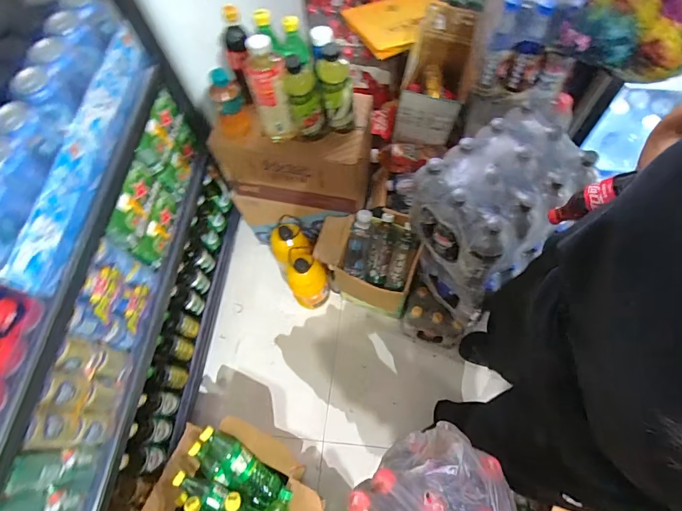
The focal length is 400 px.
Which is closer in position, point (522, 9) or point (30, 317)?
point (30, 317)

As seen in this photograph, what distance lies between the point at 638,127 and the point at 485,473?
1.135 metres

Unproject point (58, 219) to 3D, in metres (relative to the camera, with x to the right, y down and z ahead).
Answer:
(-0.466, -0.059, 0.708)

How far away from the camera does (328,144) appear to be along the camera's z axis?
0.973 meters

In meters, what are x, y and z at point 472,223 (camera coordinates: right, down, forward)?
(0.250, -0.061, 0.745)

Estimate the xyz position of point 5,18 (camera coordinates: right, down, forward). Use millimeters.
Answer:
(-562, -399, 724)

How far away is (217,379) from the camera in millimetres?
1331

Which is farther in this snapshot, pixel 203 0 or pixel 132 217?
pixel 203 0

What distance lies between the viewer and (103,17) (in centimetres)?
76.7

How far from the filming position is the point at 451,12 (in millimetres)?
1059

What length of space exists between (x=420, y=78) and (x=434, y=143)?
0.208 metres

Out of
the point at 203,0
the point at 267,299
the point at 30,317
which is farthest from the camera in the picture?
the point at 267,299

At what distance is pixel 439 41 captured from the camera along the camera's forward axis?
3.619 ft

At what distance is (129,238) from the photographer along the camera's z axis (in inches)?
35.89

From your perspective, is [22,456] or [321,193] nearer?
[22,456]

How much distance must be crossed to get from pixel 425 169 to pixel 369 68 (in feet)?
2.359

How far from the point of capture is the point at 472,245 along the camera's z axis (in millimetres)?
738

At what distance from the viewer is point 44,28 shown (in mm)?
710

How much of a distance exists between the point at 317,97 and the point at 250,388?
921mm

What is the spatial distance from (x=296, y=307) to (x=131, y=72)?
0.838m

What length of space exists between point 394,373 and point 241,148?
32.74 inches

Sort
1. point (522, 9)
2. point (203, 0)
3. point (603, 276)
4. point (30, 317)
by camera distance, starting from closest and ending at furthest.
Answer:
point (603, 276) < point (30, 317) < point (522, 9) < point (203, 0)

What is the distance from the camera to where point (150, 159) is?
0.954 m
